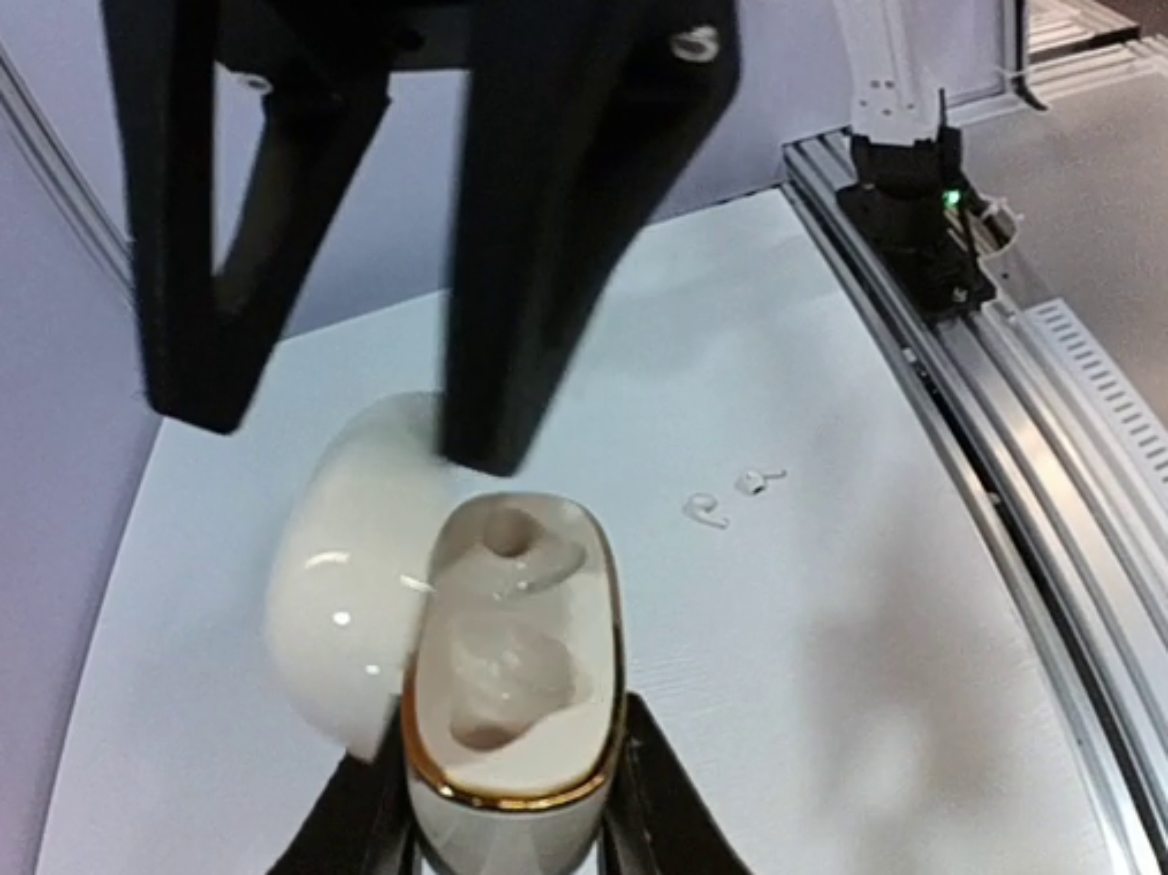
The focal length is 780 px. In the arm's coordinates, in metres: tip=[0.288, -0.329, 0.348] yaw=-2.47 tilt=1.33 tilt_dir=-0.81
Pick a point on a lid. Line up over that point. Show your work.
Lid: pixel (351, 576)
Where the gripper would land: (507, 728)
Error right in the image ≈ -0.003 m
Error up in the image ≈ 0.001 m
Image right, in the arm's axes = (cos(yaw), sin(yaw)) = (cos(-2.47), sin(-2.47)) = (-0.783, -0.622)
Image up, in the arm's axes = (-sin(yaw), cos(yaw)) = (0.622, -0.783)
Move = error right · image right + error up · image up = -0.003 · (-0.783, -0.622) + 0.001 · (0.622, -0.783) = (0.003, 0.001) m
New position = tip + move = (0.288, -0.329) + (0.003, 0.001) = (0.291, -0.328) m
Length of the move = √(0.003² + 0.001²) = 0.003 m
Lined up before moving (within 0.02 m)? 0.003 < 0.02, so yes
